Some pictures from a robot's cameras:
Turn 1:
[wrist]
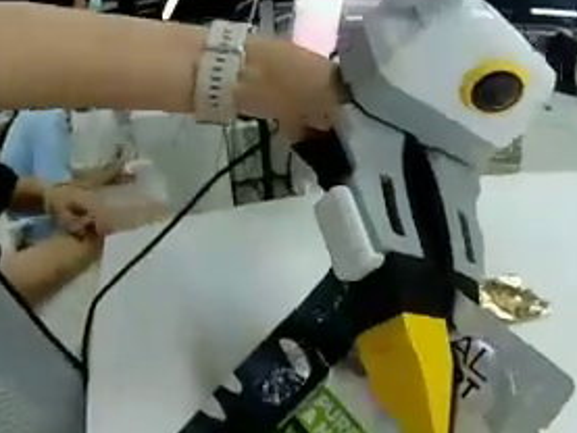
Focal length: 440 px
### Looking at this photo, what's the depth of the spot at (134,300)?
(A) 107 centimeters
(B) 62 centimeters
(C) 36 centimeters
C

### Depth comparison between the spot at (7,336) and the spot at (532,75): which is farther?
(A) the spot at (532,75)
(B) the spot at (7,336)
B

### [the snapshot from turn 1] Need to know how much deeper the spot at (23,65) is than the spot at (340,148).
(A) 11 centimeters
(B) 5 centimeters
B

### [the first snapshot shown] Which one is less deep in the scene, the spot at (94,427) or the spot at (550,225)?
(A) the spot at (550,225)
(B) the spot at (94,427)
B

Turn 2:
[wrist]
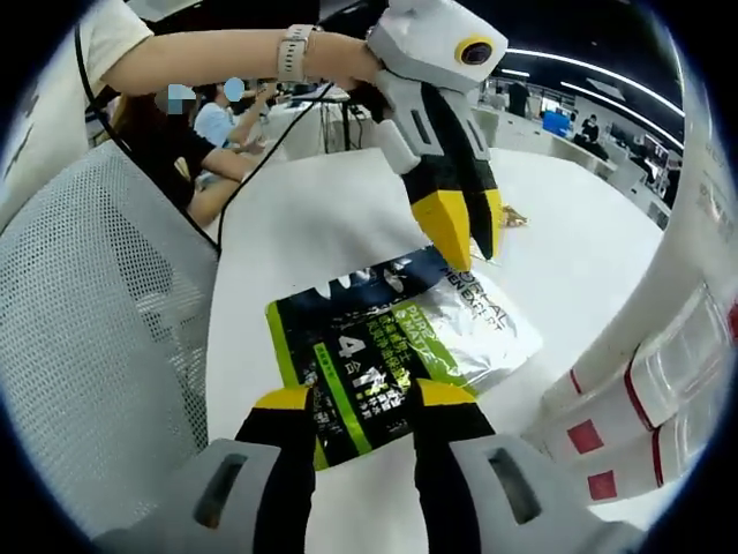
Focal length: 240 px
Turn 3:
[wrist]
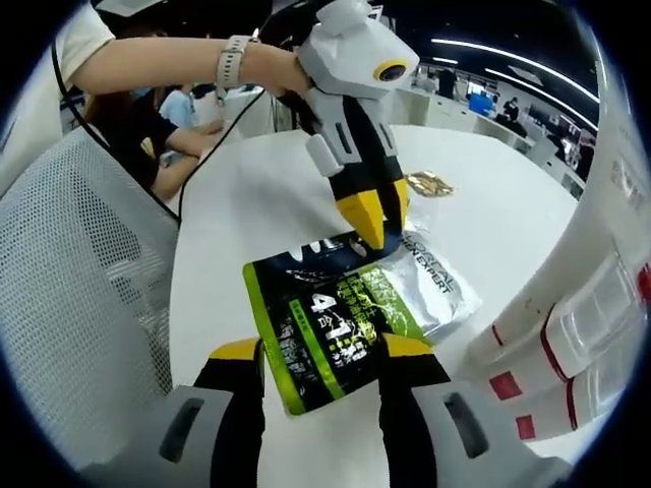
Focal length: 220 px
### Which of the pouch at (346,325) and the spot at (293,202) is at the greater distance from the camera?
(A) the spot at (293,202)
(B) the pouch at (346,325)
A

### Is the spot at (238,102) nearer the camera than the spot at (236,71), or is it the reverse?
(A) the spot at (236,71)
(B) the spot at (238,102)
A

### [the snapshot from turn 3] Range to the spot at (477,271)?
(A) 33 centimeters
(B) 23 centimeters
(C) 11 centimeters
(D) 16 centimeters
D

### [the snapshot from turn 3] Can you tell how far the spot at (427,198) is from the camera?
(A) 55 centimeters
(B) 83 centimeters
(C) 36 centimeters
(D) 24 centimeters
D

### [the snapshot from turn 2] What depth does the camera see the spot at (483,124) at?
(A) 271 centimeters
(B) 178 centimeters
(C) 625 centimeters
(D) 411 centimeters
A

